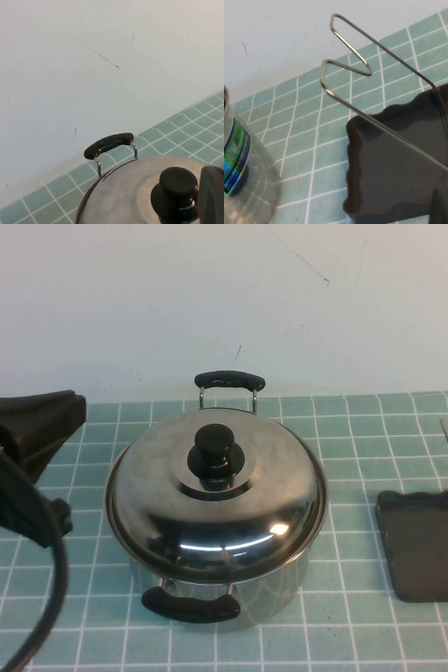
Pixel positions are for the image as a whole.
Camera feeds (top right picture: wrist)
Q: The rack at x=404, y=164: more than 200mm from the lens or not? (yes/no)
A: yes
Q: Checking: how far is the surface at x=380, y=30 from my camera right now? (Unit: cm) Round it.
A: It's about 61cm away.
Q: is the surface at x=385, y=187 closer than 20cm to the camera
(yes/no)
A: no
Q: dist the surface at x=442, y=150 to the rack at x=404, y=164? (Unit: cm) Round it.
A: Around 4cm.
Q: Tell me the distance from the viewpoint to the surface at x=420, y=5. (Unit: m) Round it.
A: Roughly 0.59m from the viewpoint.
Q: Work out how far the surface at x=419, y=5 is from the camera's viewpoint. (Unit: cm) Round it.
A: It's about 58cm away.
